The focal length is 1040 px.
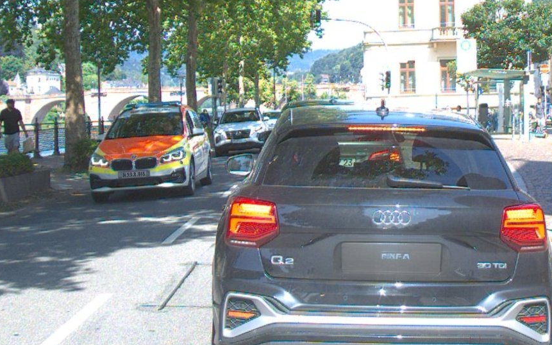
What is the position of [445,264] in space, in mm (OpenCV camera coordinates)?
(809, 420, 4920)

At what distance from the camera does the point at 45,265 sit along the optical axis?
10.7 metres

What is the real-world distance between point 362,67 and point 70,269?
58782 mm

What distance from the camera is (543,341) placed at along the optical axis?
4894 millimetres

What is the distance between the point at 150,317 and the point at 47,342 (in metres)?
0.95

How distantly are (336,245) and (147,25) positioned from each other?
4465cm

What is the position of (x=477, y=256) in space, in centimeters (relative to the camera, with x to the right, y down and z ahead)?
(96, 38, 488)

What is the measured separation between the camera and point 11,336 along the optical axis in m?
7.35

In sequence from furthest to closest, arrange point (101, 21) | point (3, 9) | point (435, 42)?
point (435, 42)
point (101, 21)
point (3, 9)

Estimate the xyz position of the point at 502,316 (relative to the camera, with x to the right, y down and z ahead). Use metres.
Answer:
(1.06, 0.64, 4.80)

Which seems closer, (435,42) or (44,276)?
(44,276)

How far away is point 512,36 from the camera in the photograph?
4213 centimetres

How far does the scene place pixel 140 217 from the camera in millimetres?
15233

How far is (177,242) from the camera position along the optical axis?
11.8 metres

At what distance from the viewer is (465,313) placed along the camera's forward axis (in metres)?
4.93

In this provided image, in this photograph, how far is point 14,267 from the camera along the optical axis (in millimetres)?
10755

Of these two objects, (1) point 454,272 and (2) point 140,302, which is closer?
(1) point 454,272

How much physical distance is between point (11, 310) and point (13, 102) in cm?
2055

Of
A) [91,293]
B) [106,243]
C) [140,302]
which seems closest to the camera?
[140,302]

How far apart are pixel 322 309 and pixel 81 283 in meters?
4.88

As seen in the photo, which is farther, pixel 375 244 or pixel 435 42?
pixel 435 42

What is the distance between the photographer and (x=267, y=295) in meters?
4.91

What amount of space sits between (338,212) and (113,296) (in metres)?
4.07
